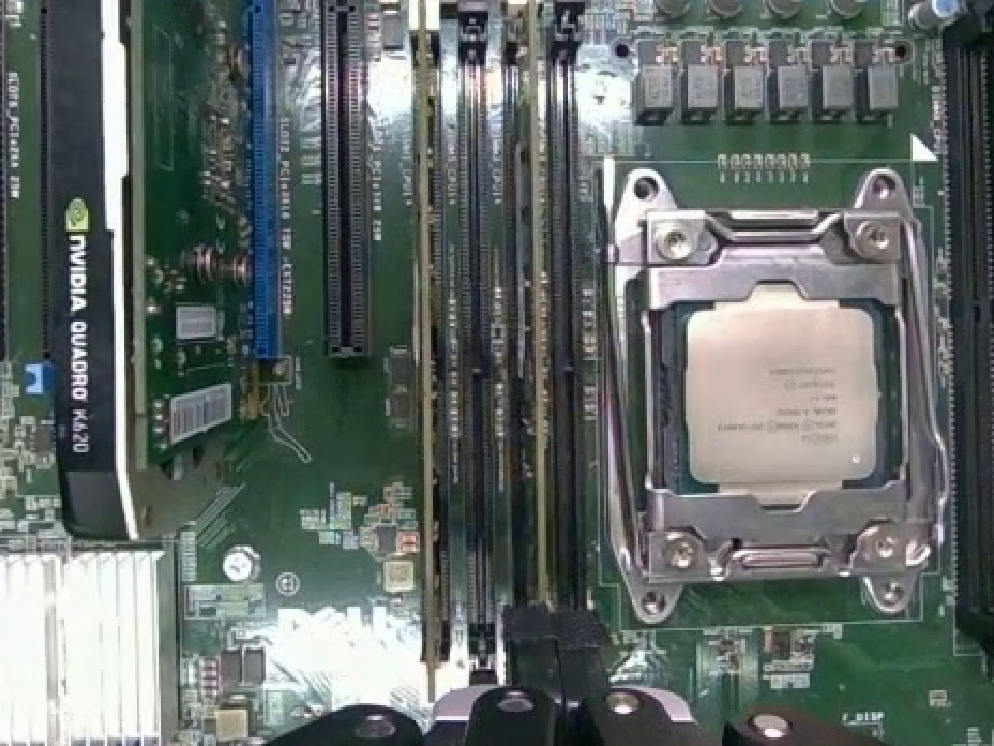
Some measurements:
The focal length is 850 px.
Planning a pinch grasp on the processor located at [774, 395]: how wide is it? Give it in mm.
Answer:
44 millimetres or so.
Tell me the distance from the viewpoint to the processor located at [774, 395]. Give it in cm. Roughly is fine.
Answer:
19 centimetres from the camera.
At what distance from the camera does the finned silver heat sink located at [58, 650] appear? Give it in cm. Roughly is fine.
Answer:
Close to 18 centimetres.
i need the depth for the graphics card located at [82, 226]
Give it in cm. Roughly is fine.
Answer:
It's 12 centimetres away.
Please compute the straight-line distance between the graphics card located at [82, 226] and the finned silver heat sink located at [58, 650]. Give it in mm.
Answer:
About 107 millimetres, straight-line.
